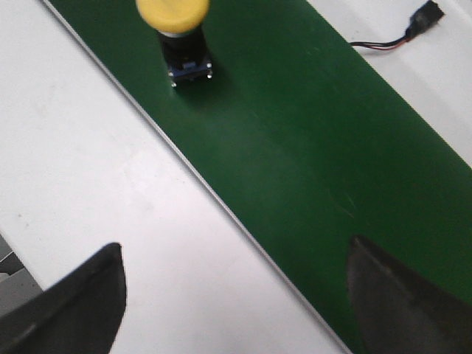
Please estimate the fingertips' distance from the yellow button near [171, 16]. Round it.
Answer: That's about 13 cm.
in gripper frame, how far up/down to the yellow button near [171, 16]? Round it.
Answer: Shift 8 cm up.
